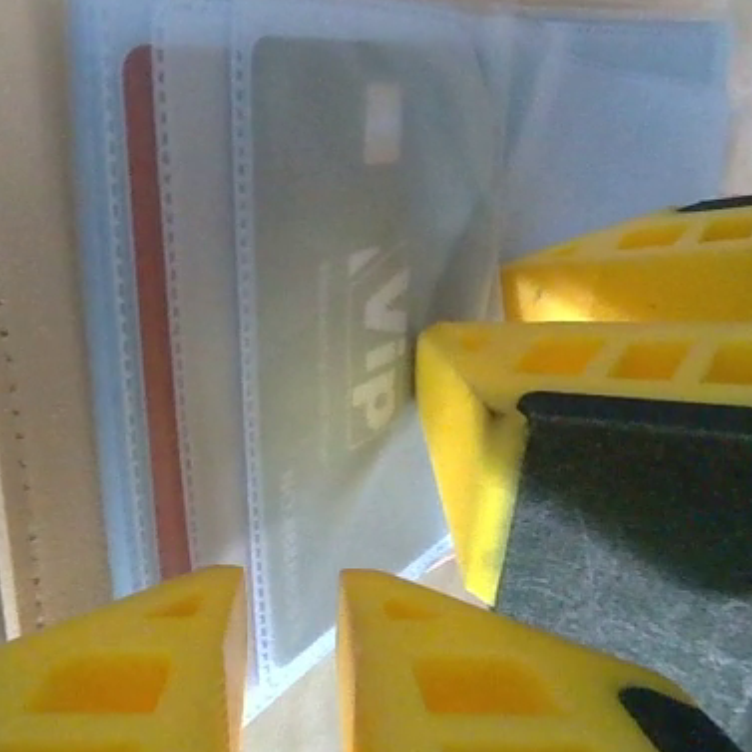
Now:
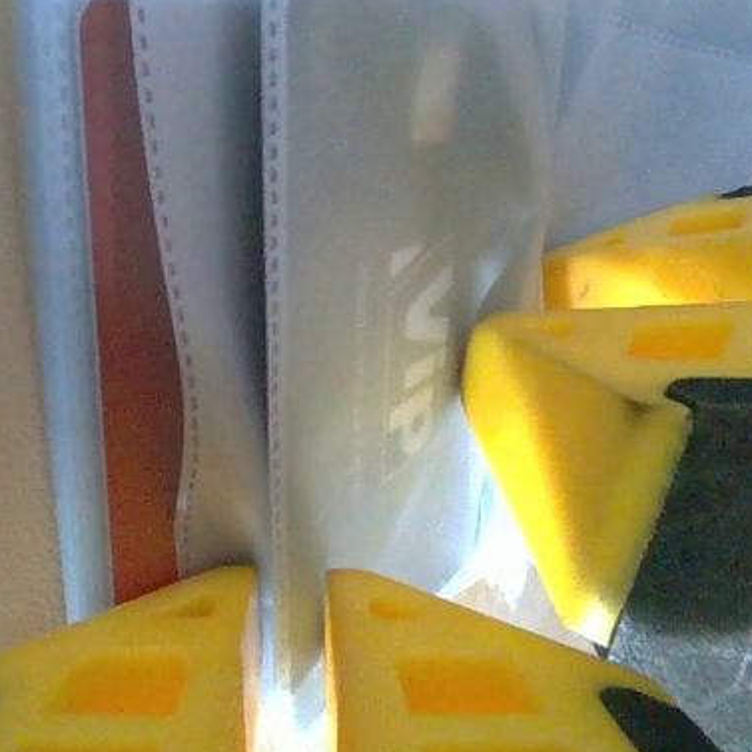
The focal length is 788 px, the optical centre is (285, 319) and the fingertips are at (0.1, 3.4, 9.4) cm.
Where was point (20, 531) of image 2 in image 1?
[71, 492]
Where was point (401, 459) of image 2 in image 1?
[367, 431]
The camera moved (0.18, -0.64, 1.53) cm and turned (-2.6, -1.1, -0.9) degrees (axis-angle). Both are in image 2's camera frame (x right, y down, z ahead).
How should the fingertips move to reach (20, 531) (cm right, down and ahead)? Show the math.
In image 1: (71, 492)
Lens distortion: small
Without the rotation = (71, 492) rotated by (2.6, 1.1, 0.9) degrees = (87, 451)
Parallax in y = 451 - 531 = -80 px
Pixels from centre = 451 - 319 = 132 px
Depth = (focal length · move down - pixels from centre · move ahead) / parallax = (788 · (-0.64) - 132 · 1.53) / (-80) = (-504.32 - 201.96) / (-80) = -706.28 / (-80) = 8.8 cm
Right of the camera = (x - centre x) · depth / focal length = (20 - 285) · 8.8 / 788 = -3.0 cm
Down from the camera = (y - centre y) · depth / focal length = (531 - 319) · 8.8 / 788 = 2.4 cm
From the fingertips = (right, down, depth) - fingertips = (-3.0, 2.4, 8.8) - (0.1, 3.4, 9.4) = (-3.1, -1.0, -0.6) cm
Between the fingers? maybe
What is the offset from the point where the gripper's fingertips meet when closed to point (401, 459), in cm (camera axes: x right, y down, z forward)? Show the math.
In image 1: (367, 431)
Lens distortion: small
Without the rotation = (367, 431) rotated by (2.6, 1.1, 0.9) degrees = (380, 396)
Parallax in y = 396 - 459 = -63 px
Pixels from centre = 396 - 319 = 77 px
Depth = (focal length · move down - pixels from centre · move ahead) / parallax = (788 · (-0.64) - 77 · 1.53) / (-63) = (-504.32 - 117.81) / (-63) = -622.13 / (-63) = 9.9 cm
Right of the camera = (x - centre x) · depth / focal length = (401 - 285) · 9.9 / 788 = 1.5 cm
Down from the camera = (y - centre y) · depth / focal length = (459 - 319) · 9.9 / 788 = 1.8 cm
From the fingertips = (right, down, depth) - fingertips = (1.5, 1.8, 9.9) - (0.1, 3.4, 9.4) = (1.4, -1.6, 0.5) cm
Between the fingers? maybe
